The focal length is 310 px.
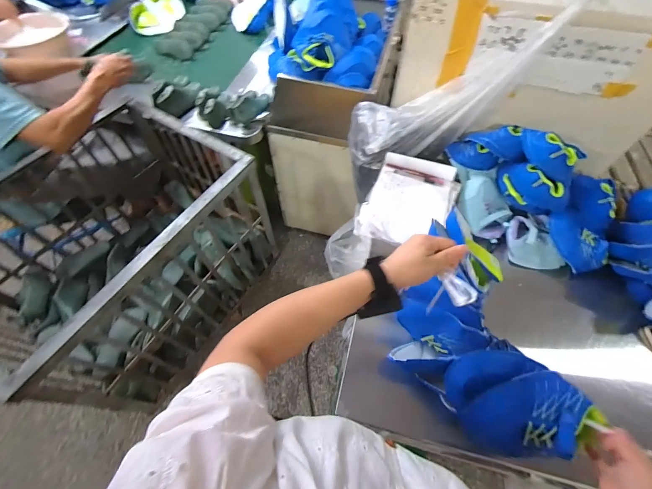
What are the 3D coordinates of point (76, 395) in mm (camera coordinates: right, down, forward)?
(-688, 416, 844)

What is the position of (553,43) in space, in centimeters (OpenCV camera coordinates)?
(49.8, -44.1, 67.1)

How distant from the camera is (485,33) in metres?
0.705

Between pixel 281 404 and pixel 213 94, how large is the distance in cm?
131.5

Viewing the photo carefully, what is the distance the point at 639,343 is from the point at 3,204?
181.5cm

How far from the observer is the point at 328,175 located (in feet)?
4.459

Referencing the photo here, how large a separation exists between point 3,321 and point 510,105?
1744 mm

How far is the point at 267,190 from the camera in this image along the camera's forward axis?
158.5 centimetres

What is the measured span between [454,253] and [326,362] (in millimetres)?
1166

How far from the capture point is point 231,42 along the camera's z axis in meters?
1.617

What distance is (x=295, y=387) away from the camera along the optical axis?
1354 millimetres

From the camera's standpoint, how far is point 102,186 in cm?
119.5

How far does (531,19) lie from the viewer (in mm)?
660

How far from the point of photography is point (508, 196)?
32.44 inches

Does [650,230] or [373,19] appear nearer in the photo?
[650,230]

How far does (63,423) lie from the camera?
51.27 inches

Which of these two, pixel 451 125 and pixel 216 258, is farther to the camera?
pixel 216 258

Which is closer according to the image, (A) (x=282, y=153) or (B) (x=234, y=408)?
(B) (x=234, y=408)

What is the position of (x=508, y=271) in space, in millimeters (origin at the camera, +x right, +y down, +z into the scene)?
(491, 74, 827)

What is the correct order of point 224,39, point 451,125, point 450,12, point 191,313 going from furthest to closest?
point 224,39 → point 191,313 → point 451,125 → point 450,12

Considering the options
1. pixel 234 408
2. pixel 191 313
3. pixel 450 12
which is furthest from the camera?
pixel 191 313

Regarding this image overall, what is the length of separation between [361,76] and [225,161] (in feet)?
1.765

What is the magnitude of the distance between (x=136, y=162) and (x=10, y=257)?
58.1 cm
